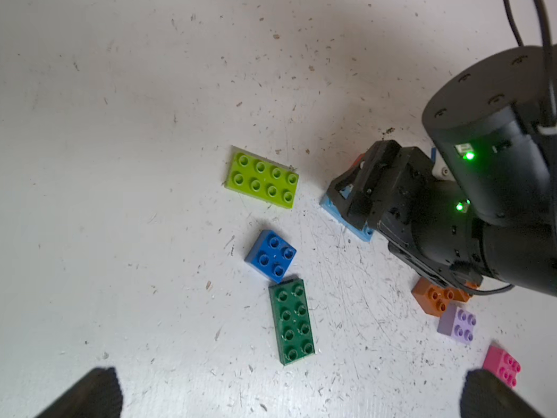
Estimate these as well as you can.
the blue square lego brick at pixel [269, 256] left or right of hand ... left
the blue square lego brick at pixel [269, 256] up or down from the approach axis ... down
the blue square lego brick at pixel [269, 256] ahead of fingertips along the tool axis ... 7.2 in
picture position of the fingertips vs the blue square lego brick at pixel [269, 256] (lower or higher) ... lower
